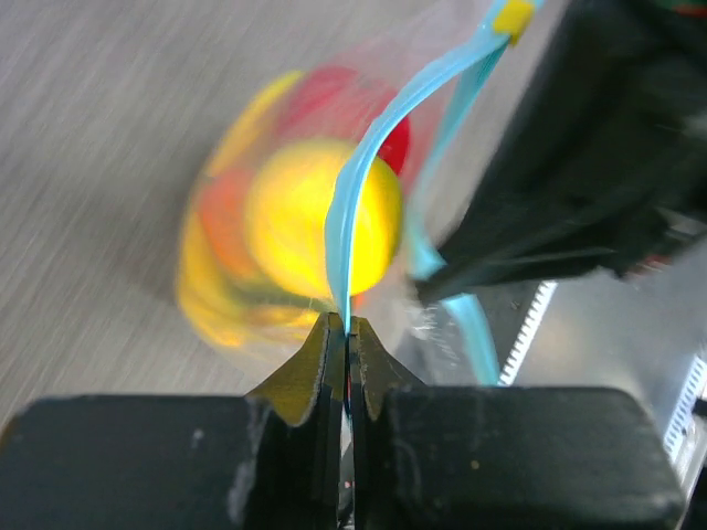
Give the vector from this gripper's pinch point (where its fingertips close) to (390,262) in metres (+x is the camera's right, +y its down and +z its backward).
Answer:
(0.019, -0.020, -0.042)

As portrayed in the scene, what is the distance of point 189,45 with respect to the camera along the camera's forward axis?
0.359m

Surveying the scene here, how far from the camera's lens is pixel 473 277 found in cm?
17.3

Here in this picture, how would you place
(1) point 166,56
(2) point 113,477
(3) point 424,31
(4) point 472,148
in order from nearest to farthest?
(2) point 113,477, (1) point 166,56, (3) point 424,31, (4) point 472,148

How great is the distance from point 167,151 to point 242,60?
0.344ft

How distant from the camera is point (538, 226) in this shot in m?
0.144

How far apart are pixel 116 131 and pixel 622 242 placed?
355 millimetres

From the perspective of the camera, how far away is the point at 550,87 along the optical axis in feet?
0.426

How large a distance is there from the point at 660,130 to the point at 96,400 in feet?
0.418

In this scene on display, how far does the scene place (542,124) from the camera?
0.136 metres

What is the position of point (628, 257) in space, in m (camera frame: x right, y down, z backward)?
(0.105, -0.004, -0.164)

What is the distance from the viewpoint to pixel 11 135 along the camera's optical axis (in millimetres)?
314

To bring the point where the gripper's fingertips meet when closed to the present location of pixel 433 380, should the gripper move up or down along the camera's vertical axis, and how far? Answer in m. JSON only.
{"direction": "down", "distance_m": 0.108}

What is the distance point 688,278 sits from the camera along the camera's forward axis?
673mm

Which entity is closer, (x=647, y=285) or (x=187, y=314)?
(x=187, y=314)

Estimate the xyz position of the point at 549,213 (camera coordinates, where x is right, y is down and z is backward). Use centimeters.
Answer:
(6.3, -1.7, -14.0)

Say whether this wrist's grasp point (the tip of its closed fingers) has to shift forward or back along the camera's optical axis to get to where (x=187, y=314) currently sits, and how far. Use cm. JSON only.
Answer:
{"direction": "forward", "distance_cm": 21.7}

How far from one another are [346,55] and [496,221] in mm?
327

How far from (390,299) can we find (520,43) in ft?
1.120

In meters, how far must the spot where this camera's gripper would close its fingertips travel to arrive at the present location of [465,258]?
0.053

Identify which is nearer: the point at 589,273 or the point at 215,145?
the point at 589,273

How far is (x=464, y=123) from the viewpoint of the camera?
48.0 centimetres

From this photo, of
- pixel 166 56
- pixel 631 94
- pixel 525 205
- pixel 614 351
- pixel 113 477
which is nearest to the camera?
pixel 113 477

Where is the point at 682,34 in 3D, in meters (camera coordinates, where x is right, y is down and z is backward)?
(0.081, -0.057, -0.106)

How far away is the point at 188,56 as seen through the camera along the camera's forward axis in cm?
35.9

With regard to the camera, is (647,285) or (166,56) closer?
(166,56)

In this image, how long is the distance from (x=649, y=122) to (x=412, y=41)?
15.18 inches
